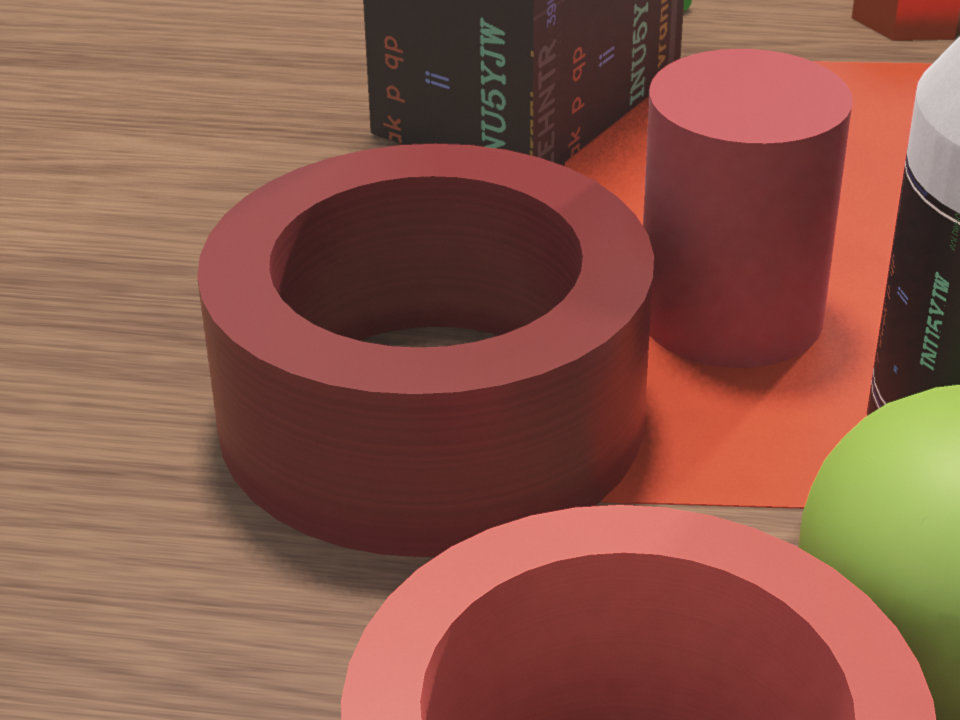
Compare the depth of the cylinder seen at (743, 203) and pixel (182, 164); which is closer to the camera?
The cylinder seen at (743, 203)

distance pixel (182, 164) and the cylinder seen at (743, 203)
204mm

Checking: how far is pixel (21, 134) from my camera right now?
569mm

Tell me the distance from the viewpoint to pixel (915, 688).
304mm

Find the distance between pixel (600, 75) and the camera.
548mm

